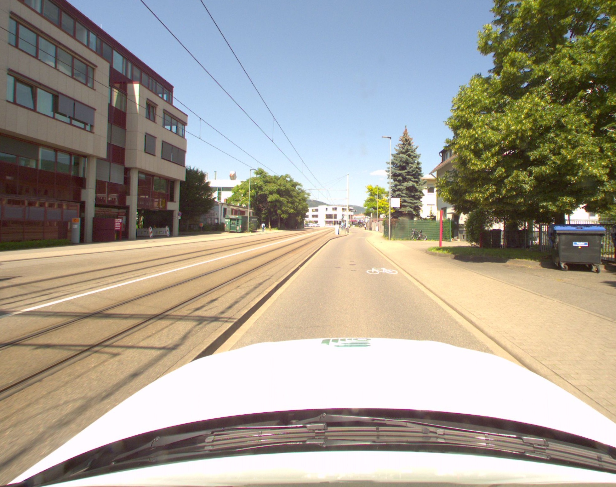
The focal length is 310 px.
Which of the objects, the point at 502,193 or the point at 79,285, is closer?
the point at 79,285

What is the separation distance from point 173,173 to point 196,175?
8004mm

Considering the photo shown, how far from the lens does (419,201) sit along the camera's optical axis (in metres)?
33.4

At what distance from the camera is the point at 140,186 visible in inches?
1354

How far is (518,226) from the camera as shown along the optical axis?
15.2m

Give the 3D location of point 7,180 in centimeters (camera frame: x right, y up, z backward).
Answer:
(-1933, 414, -2204)

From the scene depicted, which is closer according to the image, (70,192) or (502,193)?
(502,193)

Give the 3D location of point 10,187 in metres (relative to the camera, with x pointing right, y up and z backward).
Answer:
(-19.27, 3.69, -22.22)

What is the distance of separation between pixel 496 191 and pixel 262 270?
7902mm

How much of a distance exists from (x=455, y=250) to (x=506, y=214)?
9.03 feet

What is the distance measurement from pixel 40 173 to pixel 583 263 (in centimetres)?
3219

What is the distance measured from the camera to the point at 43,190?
24.4 m

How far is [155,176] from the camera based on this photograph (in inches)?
1427

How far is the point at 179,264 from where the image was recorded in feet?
35.2

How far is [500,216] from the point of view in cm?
1519

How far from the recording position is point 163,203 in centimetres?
3831

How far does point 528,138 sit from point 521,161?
1.62 m

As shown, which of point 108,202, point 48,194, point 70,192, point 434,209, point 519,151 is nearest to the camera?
point 519,151

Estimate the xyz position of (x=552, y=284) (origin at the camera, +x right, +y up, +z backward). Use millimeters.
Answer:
(5573, -926, -6426)

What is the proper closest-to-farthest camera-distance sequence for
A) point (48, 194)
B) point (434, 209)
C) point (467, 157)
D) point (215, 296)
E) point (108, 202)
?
1. point (215, 296)
2. point (467, 157)
3. point (48, 194)
4. point (108, 202)
5. point (434, 209)

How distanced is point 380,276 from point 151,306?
5.71 m

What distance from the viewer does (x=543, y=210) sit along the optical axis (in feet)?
30.1
